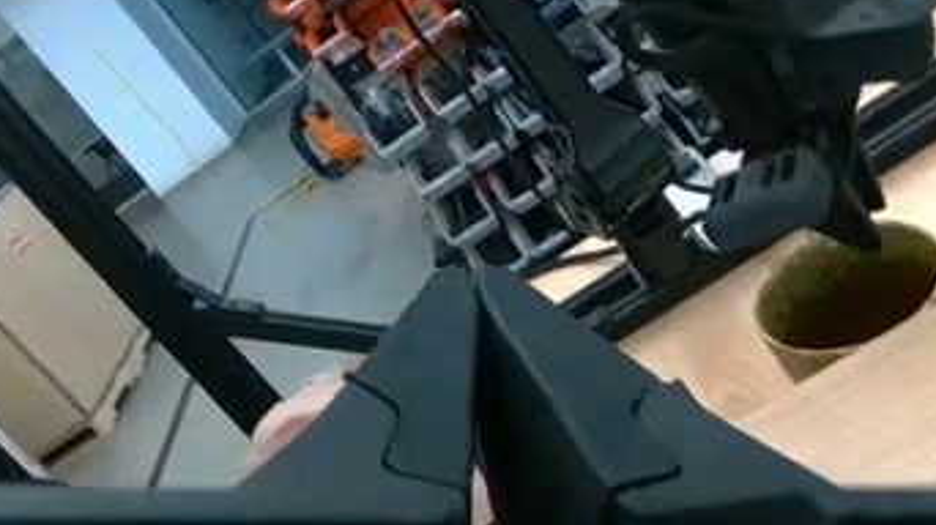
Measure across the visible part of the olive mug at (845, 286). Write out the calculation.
Physical size: about 10.1 cm
Opposite edges: (762, 335), (932, 235)
Size in the image = sqrt((932 - 762)^2 + (335 - 235)^2) = 197 px
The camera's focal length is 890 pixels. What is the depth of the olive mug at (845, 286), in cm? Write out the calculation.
Depth = focal length * physical size / size in the image = 890 * 10.1 / 197 = 45.6 cm
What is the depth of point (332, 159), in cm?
501.4
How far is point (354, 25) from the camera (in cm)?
244.4
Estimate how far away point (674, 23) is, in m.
0.412
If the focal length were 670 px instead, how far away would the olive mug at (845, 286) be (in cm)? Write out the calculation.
Depth = focal length * physical size / size in the image = 670 * 10.1 / 197 = 34.4 cm
